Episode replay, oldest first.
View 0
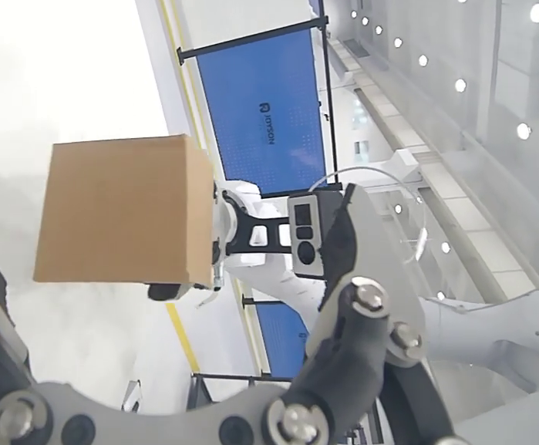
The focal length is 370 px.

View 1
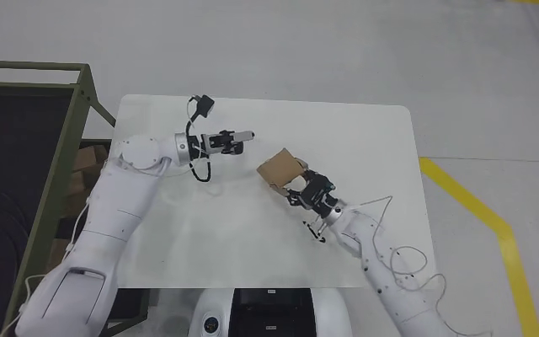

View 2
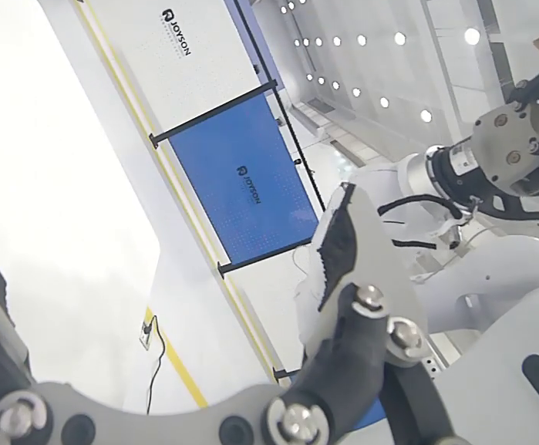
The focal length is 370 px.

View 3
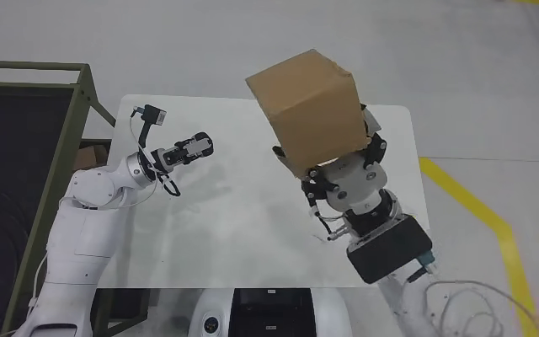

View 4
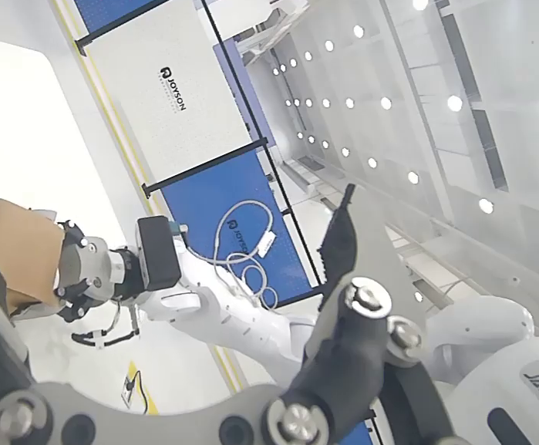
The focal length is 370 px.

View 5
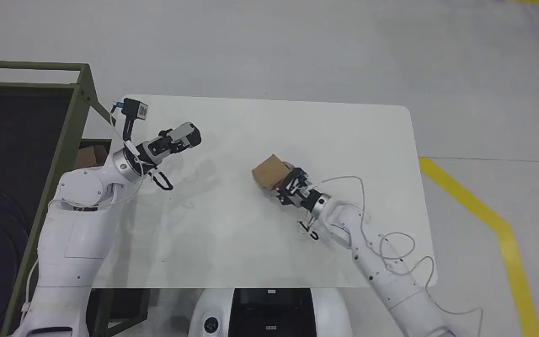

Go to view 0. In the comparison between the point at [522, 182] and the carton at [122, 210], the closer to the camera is the carton at [122, 210].
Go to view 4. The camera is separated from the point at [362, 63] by 6.14 m.
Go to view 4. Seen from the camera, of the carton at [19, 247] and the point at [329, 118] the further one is the point at [329, 118].
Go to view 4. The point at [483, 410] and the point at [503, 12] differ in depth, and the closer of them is the point at [483, 410].
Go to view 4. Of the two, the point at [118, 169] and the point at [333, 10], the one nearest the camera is the point at [118, 169].
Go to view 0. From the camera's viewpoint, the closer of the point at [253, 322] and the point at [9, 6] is the point at [9, 6].
